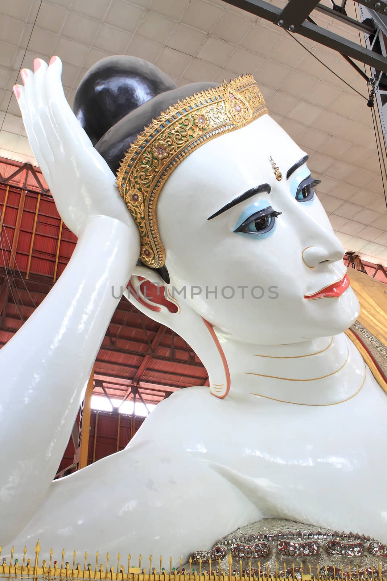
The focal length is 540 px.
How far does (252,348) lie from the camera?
9.25ft

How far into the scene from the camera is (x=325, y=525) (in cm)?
242

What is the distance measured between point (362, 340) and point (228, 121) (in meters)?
1.52

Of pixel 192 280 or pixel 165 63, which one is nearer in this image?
pixel 192 280

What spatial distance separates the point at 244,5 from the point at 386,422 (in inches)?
151

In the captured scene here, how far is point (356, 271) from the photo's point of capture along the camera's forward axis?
162 inches

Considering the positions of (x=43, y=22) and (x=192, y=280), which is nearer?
(x=192, y=280)

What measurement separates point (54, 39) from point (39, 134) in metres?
8.30

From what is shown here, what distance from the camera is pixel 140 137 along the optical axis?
2.63m

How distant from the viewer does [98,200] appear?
8.59 ft

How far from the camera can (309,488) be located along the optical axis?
250cm

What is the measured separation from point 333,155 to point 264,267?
11.1m

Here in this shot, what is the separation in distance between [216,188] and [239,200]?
13 centimetres

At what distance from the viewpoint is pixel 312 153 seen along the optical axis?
1273 cm

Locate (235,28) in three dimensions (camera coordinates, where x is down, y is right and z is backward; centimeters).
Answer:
(-471, 76, -973)

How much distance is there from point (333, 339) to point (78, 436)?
1147 centimetres

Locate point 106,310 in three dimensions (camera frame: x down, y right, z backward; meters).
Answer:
(0.08, -0.37, -2.32)

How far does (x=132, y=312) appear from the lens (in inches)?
606

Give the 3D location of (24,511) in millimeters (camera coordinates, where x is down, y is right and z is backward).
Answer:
(783, -601, -1917)

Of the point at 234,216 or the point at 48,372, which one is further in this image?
the point at 234,216

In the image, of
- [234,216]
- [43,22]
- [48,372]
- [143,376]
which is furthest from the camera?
[143,376]

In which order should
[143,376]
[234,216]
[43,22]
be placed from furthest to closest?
[143,376], [43,22], [234,216]

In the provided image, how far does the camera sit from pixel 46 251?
46.4 ft
